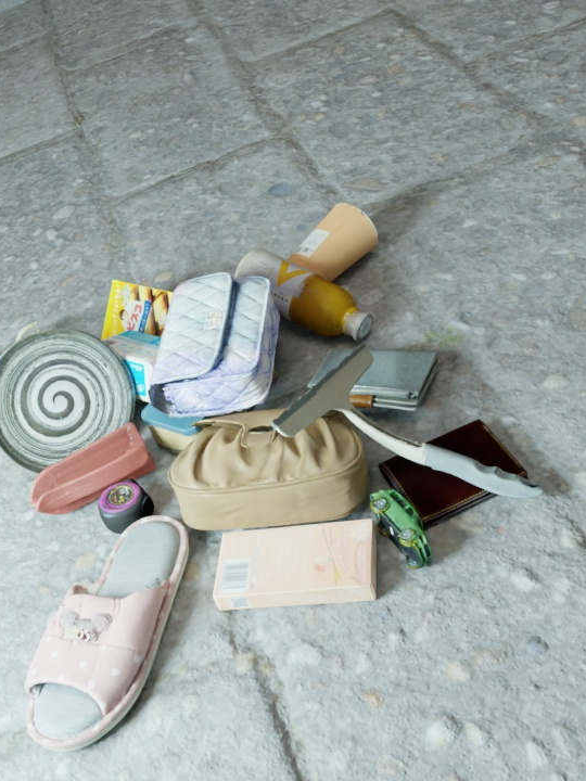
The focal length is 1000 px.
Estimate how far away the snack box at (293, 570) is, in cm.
98.0
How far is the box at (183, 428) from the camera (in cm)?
119.1
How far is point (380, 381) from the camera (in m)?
1.125
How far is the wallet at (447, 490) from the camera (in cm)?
101.8
